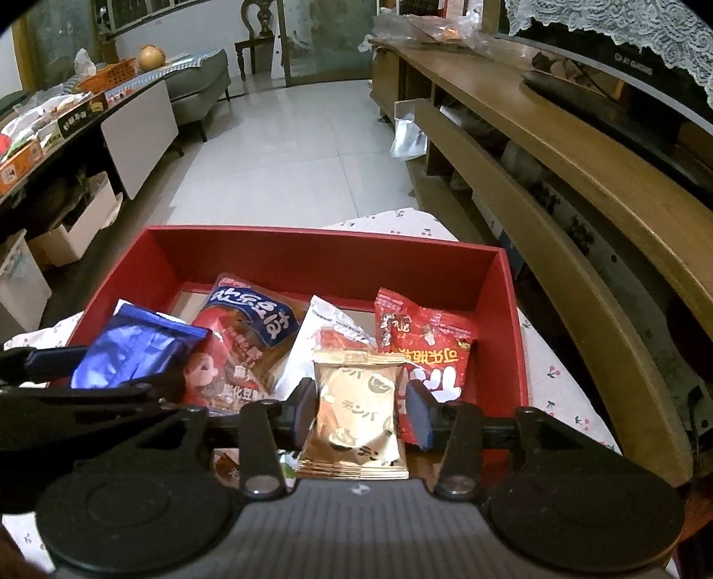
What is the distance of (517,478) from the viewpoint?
0.177 ft

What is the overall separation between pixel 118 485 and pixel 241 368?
13.3cm

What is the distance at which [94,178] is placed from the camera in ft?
1.978

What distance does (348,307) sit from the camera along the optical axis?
25.5 cm

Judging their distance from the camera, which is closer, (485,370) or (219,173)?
(485,370)

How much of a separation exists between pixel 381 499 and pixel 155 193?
126.1cm

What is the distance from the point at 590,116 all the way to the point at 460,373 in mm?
364

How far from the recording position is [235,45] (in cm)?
203.2

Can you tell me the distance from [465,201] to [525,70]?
39.1 cm

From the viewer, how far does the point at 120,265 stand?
0.204 meters

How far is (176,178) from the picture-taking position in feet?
3.371

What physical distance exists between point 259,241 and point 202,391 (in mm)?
112

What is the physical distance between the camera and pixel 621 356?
186 millimetres

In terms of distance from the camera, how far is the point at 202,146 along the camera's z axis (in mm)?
1219

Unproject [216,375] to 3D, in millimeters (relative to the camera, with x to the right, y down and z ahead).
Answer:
(-81, 35, 172)

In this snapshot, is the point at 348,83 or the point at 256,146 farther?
the point at 348,83

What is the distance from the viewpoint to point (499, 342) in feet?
0.588

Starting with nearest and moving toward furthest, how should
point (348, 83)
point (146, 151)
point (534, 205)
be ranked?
point (534, 205), point (146, 151), point (348, 83)

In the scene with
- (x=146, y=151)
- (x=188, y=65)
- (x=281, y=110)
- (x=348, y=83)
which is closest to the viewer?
(x=146, y=151)

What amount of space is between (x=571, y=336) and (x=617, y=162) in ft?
0.559

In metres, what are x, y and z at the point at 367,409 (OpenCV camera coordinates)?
(0.003, 0.046, 0.153)

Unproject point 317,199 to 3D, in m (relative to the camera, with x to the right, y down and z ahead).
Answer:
(-0.117, -0.312, 0.868)

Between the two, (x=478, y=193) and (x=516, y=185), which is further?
(x=478, y=193)
